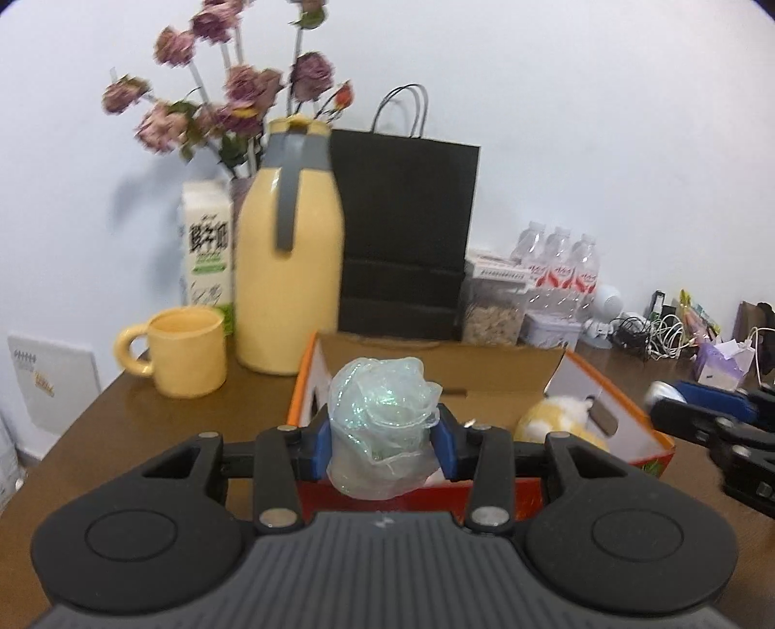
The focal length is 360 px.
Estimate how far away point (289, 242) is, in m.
0.370
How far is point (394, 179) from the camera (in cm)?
51.5
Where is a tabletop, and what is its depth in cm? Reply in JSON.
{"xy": [146, 416], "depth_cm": 31.1}
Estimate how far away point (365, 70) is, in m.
0.536
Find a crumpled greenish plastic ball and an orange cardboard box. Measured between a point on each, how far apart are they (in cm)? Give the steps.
Crumpled greenish plastic ball: pixel (383, 428), depth: about 12.5 cm
Orange cardboard box: pixel (615, 402), depth: about 32.8 cm
Gap across the image: about 25.5 cm
Depth gap = 32.8 - 12.5 = 20.3 cm
Total distance = sqrt(gap across the image^2 + depth gap^2) = sqrt(25.5^2 + 20.3^2) = 32.6 cm
